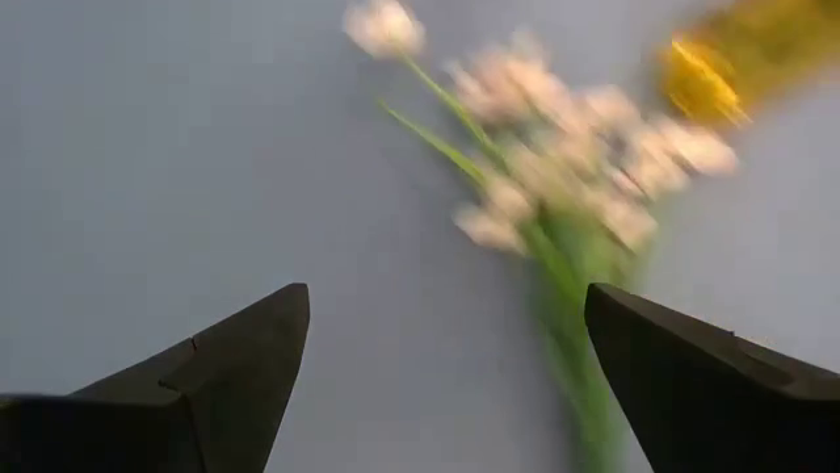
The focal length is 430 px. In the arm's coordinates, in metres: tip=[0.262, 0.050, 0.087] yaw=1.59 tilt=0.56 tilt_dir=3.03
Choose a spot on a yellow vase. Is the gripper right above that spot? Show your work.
Yellow vase: pixel (765, 41)
Where the gripper would land: (422, 311)
Gap right in the image ≈ 0.161 m
Gap up in the image ≈ 0.126 m
Image right, in the arm's axes = (cos(yaw), sin(yaw)) = (cos(1.59), sin(1.59)) = (-0.019, 1.000)
Image up, in the arm's axes = (-sin(yaw), cos(yaw)) = (-1.000, -0.019)
Move = gap right * image right + gap up * image up = 0.161 * (-0.019, 1.000) + 0.126 * (-1.000, -0.019) = (-0.129, 0.159) m
Goal = tip + move = (0.262, 0.050) + (-0.129, 0.159) = (0.133, 0.209) m
Length of the move = sqrt((-0.129)^2 + 0.159^2) = 0.205 m
Lined up (within 0.02 m)? 0.205 >= 0.02, so no
